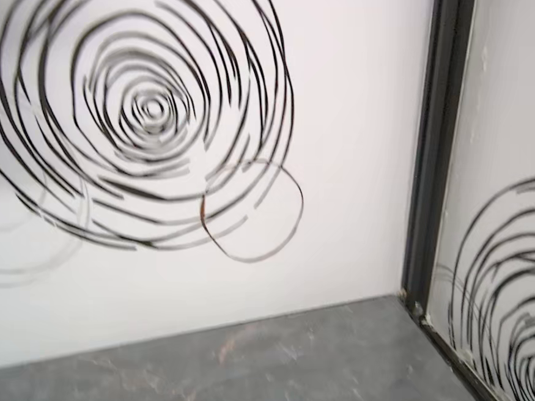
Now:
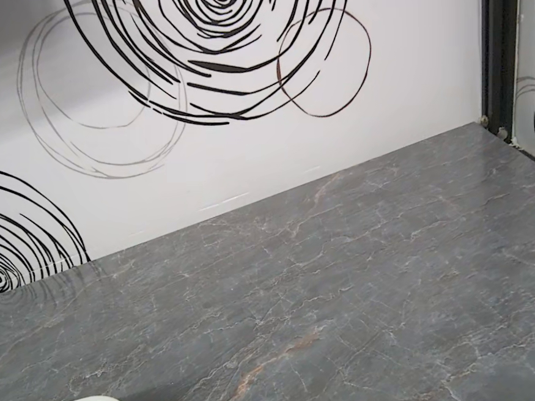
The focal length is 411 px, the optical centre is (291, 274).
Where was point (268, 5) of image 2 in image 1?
[201, 144]
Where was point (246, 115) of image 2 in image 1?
[157, 245]
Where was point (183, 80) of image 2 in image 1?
[88, 196]
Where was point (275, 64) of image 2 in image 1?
[200, 201]
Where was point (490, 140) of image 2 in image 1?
[408, 326]
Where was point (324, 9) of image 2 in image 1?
[261, 161]
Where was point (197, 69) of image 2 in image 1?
[108, 188]
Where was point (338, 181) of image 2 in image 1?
[249, 336]
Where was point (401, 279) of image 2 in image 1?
out of view
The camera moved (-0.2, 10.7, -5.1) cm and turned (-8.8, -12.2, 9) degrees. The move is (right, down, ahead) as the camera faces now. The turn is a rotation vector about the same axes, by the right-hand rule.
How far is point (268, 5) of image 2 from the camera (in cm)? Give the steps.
In image 1: (201, 144)
Lens distortion: small, but non-square pixels can throw off triangulation
Depth by eye ≈ 48.7 cm
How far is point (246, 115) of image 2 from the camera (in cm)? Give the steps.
In image 1: (157, 245)
Lens distortion: small, but non-square pixels can throw off triangulation
Depth by eye ≈ 54.3 cm
